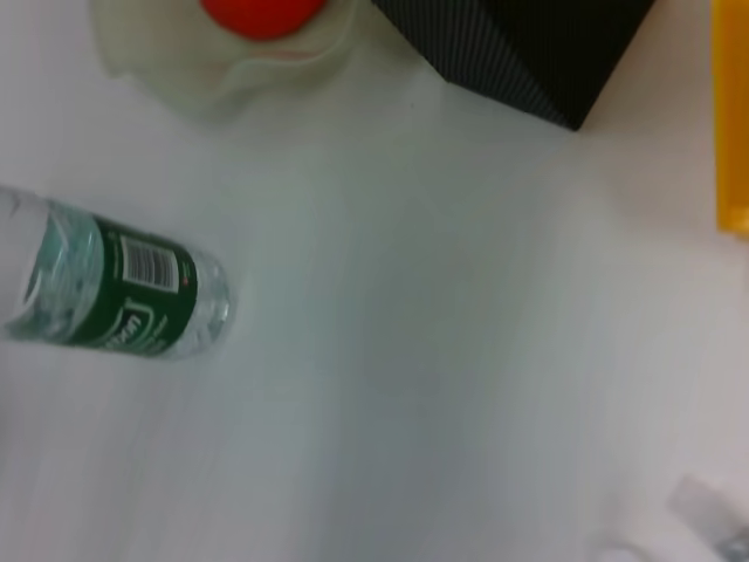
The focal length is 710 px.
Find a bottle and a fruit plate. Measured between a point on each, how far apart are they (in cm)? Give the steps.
Bottle: at (123, 293), depth: about 30.0 cm
Fruit plate: at (224, 70), depth: about 37.8 cm
Difference across the image: about 11.9 cm
Depth difference = 37.8 - 30.0 = 7.8 cm
Distance = sqrt(difference across the image^2 + depth difference^2) = sqrt(11.9^2 + 7.8^2) = 14.2 cm
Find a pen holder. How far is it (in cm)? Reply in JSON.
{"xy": [527, 53], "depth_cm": 23.3}
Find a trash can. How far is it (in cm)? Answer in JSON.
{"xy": [730, 118], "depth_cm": 17.0}
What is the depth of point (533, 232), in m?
0.287
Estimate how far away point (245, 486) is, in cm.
33.5
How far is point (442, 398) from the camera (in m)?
0.293
